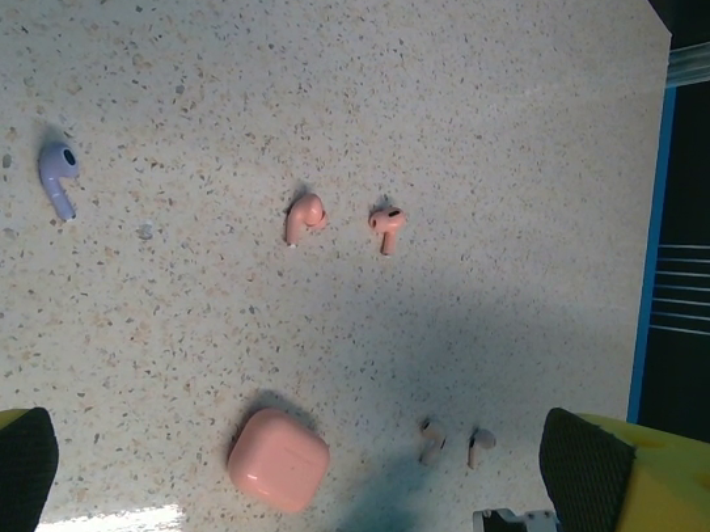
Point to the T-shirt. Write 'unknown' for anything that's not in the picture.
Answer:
unknown
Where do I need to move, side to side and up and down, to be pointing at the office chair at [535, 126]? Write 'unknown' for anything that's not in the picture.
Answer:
unknown
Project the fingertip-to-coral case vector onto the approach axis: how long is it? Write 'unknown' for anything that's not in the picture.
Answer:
11.9 cm
